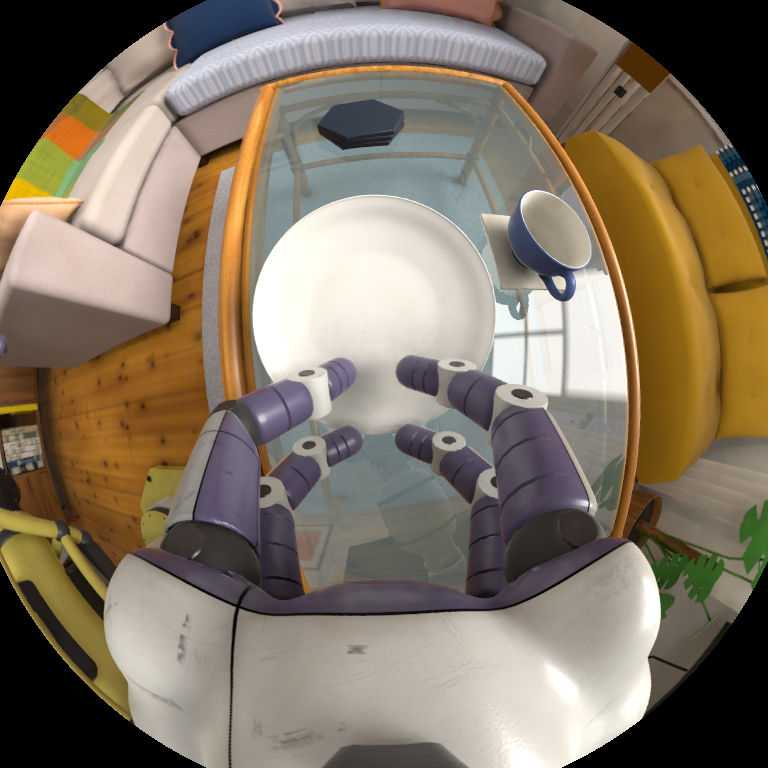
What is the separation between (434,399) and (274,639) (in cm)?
20.6

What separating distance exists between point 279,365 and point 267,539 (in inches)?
5.64

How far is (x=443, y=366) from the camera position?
157 mm

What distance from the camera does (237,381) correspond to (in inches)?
8.84

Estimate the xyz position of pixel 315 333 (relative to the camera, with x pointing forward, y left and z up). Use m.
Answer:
(0.206, 0.057, 0.042)

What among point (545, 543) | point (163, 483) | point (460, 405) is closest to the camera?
point (545, 543)

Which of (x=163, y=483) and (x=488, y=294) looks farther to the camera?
(x=163, y=483)

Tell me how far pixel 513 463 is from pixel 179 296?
0.98 m

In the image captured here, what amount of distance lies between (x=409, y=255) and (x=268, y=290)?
117 millimetres

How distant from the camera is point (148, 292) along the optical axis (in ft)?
1.47

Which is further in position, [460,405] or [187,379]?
[187,379]

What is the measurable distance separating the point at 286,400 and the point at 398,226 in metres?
0.15

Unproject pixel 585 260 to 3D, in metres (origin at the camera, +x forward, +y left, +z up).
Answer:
(0.167, -0.190, 0.116)

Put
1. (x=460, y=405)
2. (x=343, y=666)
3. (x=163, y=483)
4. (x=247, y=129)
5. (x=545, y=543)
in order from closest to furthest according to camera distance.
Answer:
1. (x=343, y=666)
2. (x=545, y=543)
3. (x=460, y=405)
4. (x=247, y=129)
5. (x=163, y=483)

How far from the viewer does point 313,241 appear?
17.4 centimetres

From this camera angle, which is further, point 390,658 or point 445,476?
point 445,476

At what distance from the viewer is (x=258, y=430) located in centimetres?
11.4

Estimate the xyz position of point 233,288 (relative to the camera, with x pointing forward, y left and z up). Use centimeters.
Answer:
(22.3, 15.8, 10.0)

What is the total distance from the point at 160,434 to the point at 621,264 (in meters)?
1.63

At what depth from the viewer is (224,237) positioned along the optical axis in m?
0.22

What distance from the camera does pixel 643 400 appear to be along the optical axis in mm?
493

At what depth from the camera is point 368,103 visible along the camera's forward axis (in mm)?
194

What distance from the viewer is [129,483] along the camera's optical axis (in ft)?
2.10
